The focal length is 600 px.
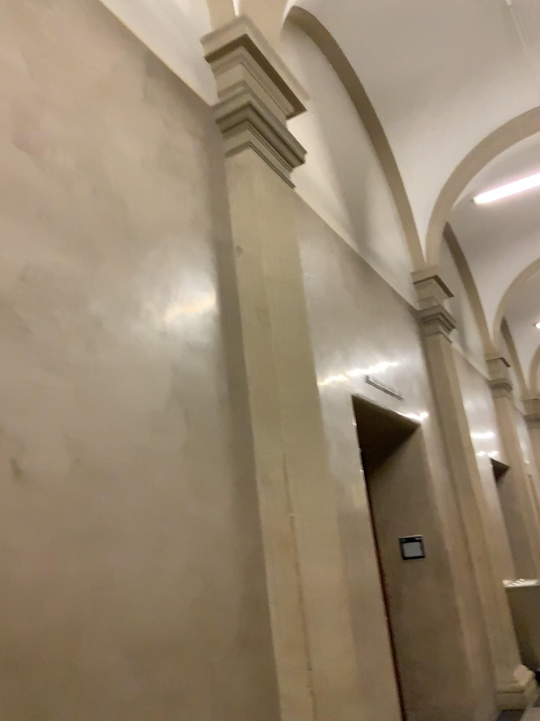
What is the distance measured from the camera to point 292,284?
11.6 ft

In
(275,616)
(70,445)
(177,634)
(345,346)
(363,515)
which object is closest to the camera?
(70,445)

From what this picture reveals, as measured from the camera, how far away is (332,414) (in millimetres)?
4285

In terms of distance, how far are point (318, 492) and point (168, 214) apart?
158 centimetres

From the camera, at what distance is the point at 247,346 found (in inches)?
125

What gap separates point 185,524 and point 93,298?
3.28ft

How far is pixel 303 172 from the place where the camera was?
4762mm

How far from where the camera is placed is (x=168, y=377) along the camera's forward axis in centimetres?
263

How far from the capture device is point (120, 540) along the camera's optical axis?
214cm

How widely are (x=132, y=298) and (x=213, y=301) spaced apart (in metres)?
0.69

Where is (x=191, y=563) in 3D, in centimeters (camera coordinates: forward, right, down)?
(246, -32, 86)

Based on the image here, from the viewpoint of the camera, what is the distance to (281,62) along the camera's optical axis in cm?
385

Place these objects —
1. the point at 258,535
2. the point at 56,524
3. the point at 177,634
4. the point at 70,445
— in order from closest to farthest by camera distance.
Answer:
the point at 56,524
the point at 70,445
the point at 177,634
the point at 258,535

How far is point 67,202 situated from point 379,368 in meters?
3.00

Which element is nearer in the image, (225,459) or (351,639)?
(225,459)

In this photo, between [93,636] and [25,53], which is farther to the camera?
[25,53]

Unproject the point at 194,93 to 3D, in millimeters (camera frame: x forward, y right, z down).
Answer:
(3531, -441, -1532)

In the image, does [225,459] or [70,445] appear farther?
[225,459]

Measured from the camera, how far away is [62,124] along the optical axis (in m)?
2.43

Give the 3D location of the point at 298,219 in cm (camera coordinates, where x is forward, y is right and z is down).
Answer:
(455, 22, -101)

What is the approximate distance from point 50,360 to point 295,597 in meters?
1.58

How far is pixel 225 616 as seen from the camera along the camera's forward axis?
2.56m

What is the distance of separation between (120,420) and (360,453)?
2.49m
